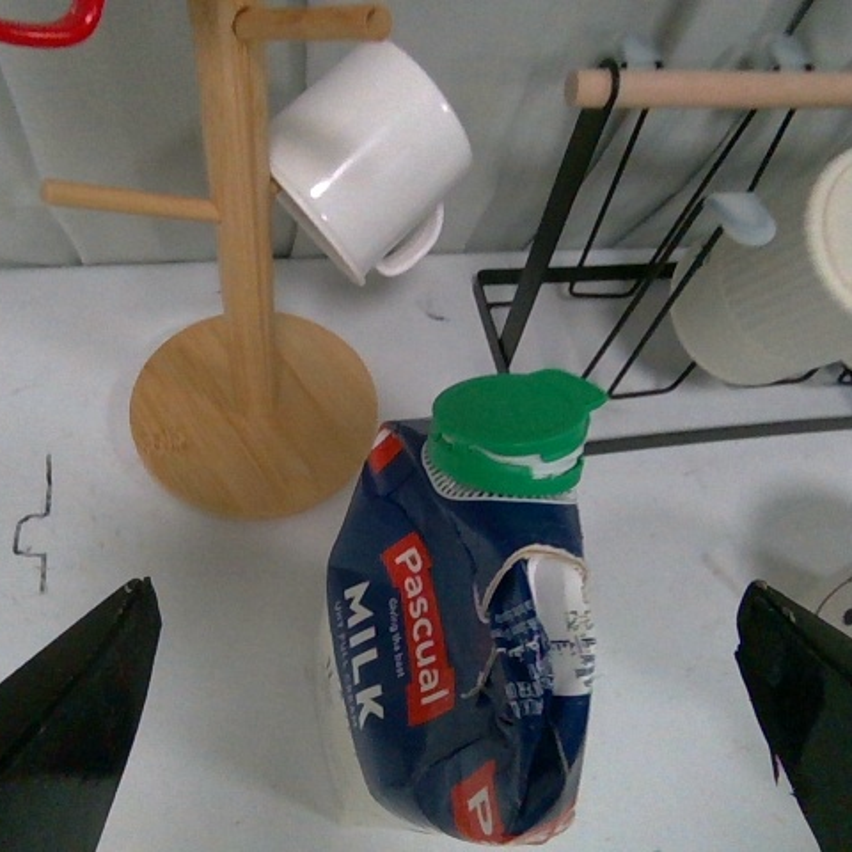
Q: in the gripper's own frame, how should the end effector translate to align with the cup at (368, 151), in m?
Left by 0.010 m; up by 0.031 m

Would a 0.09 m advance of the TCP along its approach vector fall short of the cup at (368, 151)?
Yes

